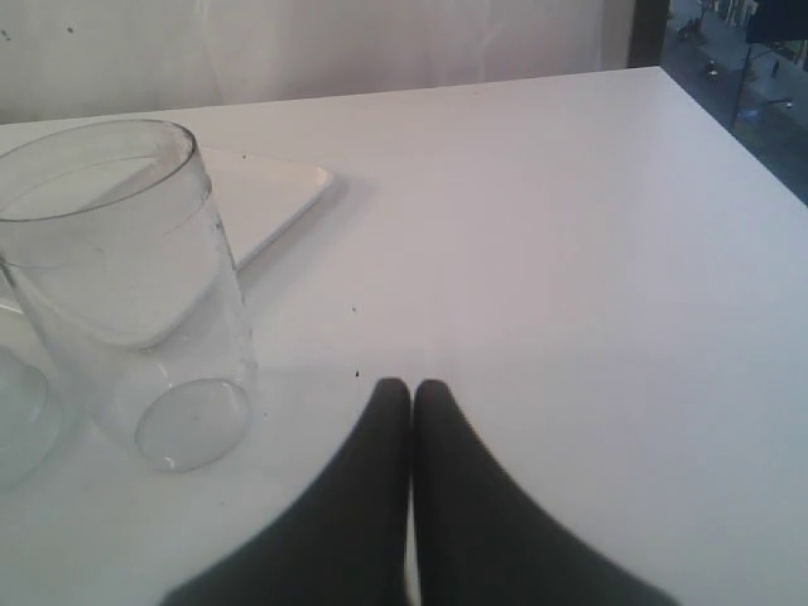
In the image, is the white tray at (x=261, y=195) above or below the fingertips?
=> Above
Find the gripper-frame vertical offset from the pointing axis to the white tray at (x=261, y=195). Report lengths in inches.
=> Down 1.8 inches
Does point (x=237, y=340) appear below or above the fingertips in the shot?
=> Above
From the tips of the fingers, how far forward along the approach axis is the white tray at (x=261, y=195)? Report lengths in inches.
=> 16.5 inches
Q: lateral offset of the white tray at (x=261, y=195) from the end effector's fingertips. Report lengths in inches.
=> Left 4.6 inches
